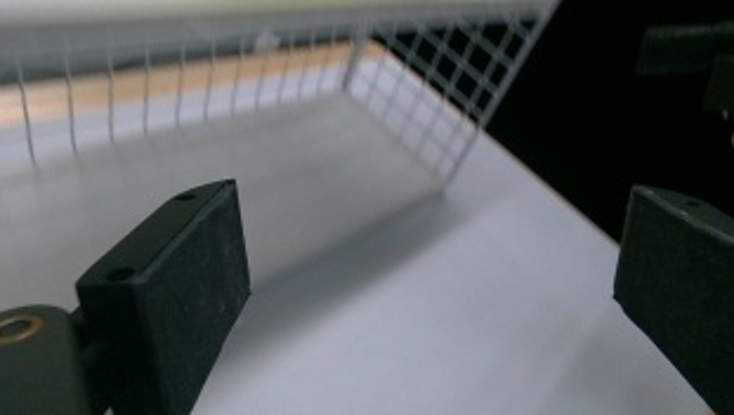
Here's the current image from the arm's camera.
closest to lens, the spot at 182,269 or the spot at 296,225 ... the spot at 182,269
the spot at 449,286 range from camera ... 0.412 metres
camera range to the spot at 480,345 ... 0.381 metres
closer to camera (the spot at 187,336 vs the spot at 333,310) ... the spot at 187,336
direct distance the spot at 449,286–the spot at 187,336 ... 0.346 metres
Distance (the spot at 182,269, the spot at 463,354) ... 0.320 metres
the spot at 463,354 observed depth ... 0.369 metres
